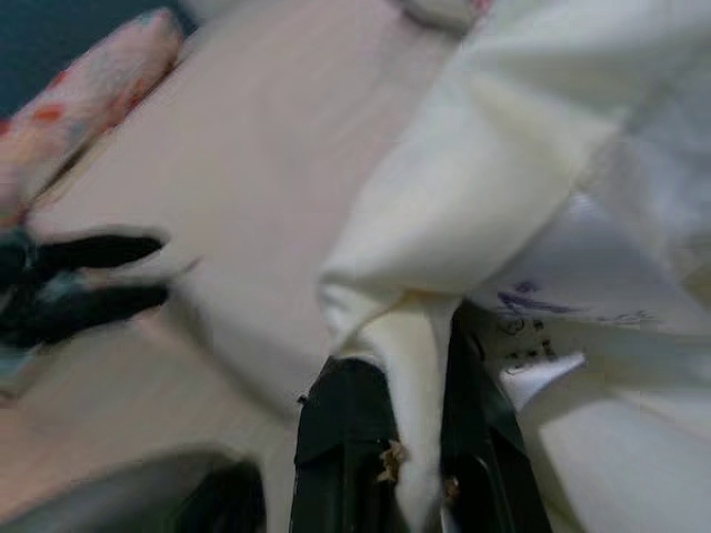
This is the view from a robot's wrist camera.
Would you say the spot at (434, 430) lies more than 9 cm from where the camera is? True or false?
=> False
Can you tell if the pink-patterned pillow seen at (101, 79) is more than 200 cm away from the camera? True or false?
=> False
So how far away from us is the spot at (247, 47) in this picture, in cm? Digits only.
=> 88.8
Let me know the depth of the spot at (34, 324). In cm, please. Digits only.
=> 30.2
Could you tell me how far apart the pink-patterned pillow seen at (101, 79) and the spot at (434, 430) really are, in cm? Digits only.
=> 116.0
how far away is the spot at (540, 275) from the camera in this shot
In cm, please. Digits only.
=> 6.2
